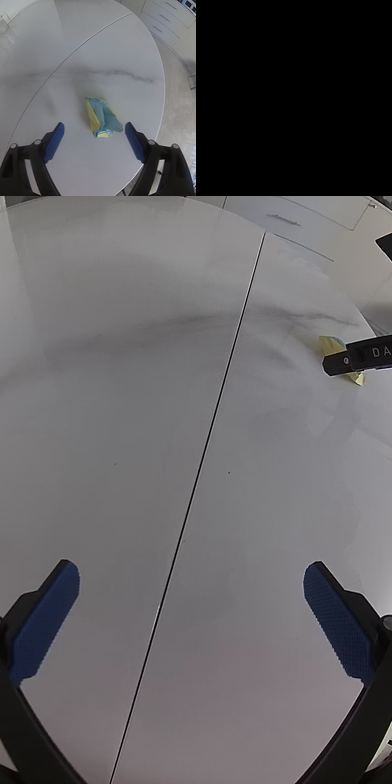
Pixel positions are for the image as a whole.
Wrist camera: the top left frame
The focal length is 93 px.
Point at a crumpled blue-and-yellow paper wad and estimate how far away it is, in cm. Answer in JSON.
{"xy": [102, 117], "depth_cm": 11.5}
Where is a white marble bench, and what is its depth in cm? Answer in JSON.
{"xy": [109, 67], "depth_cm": 15.6}
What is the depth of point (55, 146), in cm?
8.1
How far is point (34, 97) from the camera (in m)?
0.14
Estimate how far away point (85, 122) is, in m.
0.14
